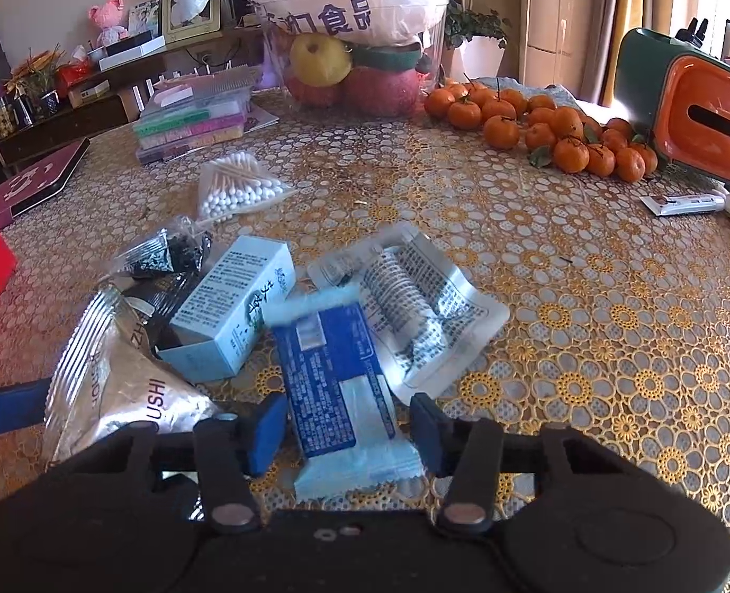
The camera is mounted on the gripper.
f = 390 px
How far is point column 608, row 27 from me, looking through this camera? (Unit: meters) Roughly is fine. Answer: Close to 0.86 meters.
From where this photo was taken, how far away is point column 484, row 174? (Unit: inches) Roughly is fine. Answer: It's roughly 12 inches from the lens.
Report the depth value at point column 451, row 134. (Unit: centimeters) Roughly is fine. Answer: About 37 centimeters from the camera.
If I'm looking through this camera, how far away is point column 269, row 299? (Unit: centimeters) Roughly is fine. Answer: I'd estimate 20 centimeters.
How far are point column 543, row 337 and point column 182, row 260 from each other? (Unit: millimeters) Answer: It's about 195 millimeters.
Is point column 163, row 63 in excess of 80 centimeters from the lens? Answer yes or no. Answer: Yes.
